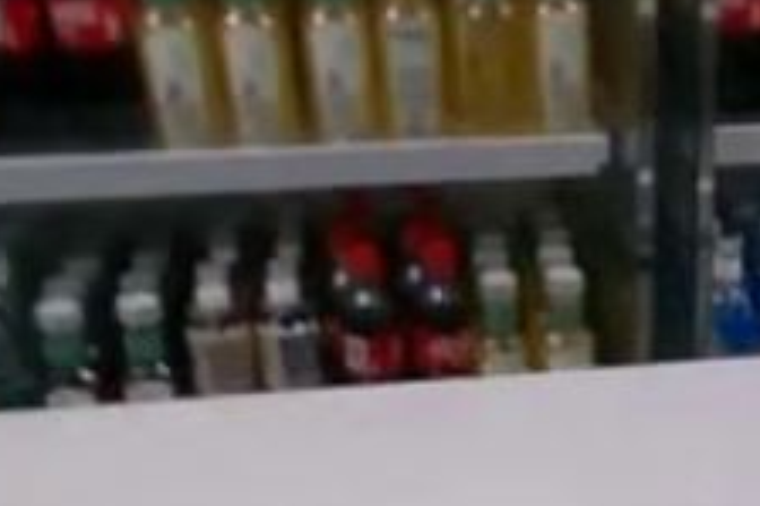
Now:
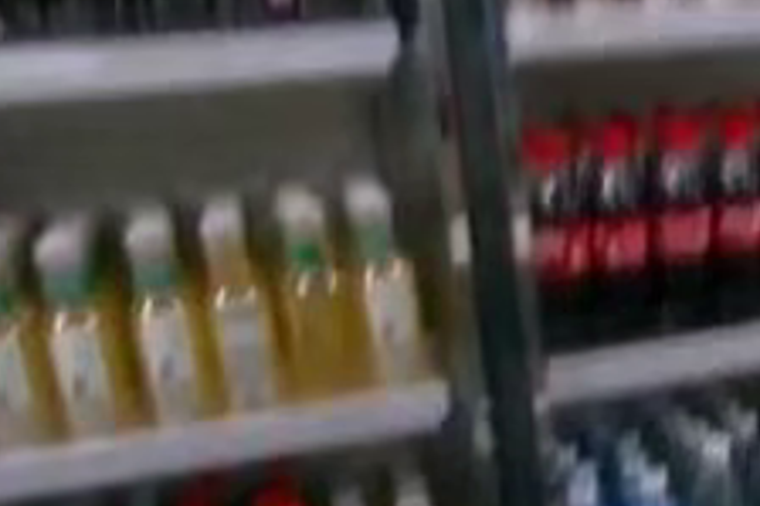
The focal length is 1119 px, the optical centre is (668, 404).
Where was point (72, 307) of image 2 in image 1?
[247, 4]
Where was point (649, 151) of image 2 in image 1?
out of view
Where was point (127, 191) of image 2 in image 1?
out of view
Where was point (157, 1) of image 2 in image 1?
out of view
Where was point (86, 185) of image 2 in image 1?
out of view
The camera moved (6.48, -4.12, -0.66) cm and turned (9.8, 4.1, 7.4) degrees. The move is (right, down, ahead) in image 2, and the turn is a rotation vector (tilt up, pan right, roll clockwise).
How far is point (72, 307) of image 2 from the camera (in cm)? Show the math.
Match in image 1: (247, 4)
Lens distortion: small
Corrected for the turn = (247, 4) rotated by (-9.8, -4.1, -7.4) degrees = (137, 261)
Shift in x = 137 - 72 = 65 px
Pixels from centre = 137 - 668 = -531 px
Depth = (focal length · move right - pixels from centre · move ahead) / shift = (1119 · 6.48 - (-531) · (-0.66)) / 65 = (7251.12 - 350.46) / 65 = 6900.66 / 65 = 106.2 cm
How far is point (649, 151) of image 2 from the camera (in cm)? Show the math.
Match in image 1: out of view, so can't triangulate
Depth ≈ 125.0 cm
